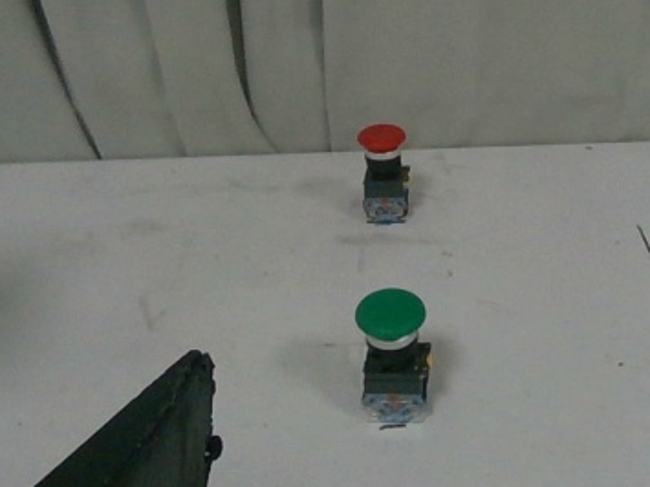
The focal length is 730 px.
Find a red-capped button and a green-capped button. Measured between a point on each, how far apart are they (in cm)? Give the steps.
Red-capped button: at (383, 136), depth: about 58.1 cm
Green-capped button: at (389, 313), depth: about 39.3 cm
Gap in the image plane: about 11.0 cm
Depth gap = 58.1 - 39.3 = 18.8 cm
Distance = sqrt(gap in the image plane^2 + depth gap^2) = sqrt(11.0^2 + 18.8^2) = 21.8 cm
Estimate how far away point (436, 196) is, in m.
0.639
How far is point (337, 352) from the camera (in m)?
0.477
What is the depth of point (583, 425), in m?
0.418
